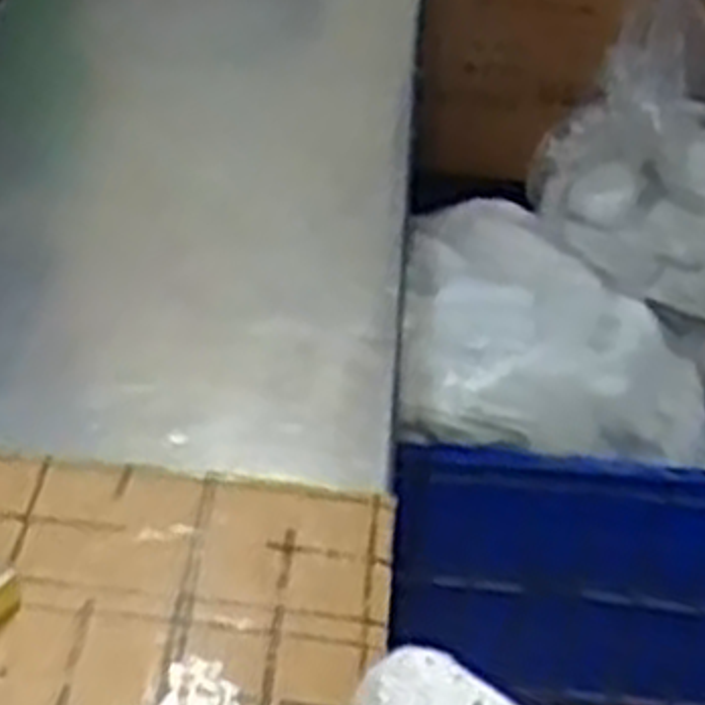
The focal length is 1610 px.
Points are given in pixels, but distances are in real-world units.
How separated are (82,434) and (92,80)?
1.032ft

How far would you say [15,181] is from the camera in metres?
0.778

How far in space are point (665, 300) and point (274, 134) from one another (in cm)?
66.7

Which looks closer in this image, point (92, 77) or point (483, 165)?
point (92, 77)

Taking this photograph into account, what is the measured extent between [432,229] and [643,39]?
242 mm

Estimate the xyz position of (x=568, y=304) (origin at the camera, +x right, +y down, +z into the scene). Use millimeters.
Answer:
(188, -41, 1410)

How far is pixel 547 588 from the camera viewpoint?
1483 mm

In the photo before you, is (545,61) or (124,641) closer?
(124,641)

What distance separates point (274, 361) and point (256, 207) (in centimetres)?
13.2

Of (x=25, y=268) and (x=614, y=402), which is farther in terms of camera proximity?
(x=614, y=402)

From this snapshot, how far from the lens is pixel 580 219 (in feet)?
4.731

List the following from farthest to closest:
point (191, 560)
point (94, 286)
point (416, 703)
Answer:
point (94, 286) > point (191, 560) > point (416, 703)

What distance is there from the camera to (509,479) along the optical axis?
4.592 ft

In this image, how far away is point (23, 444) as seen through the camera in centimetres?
61.5

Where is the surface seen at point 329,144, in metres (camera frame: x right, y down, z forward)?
(-0.012, -0.108, 0.843)

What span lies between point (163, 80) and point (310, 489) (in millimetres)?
350

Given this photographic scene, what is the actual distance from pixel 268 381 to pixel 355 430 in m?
0.051

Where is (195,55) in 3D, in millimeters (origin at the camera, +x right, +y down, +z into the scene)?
(-89, -168, 918)

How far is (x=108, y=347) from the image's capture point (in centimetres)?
68.7

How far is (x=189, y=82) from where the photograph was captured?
887 millimetres

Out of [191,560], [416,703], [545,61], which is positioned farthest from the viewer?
[545,61]

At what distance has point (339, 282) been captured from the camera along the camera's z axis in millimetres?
731

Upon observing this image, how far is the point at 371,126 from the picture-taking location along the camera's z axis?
0.860 metres
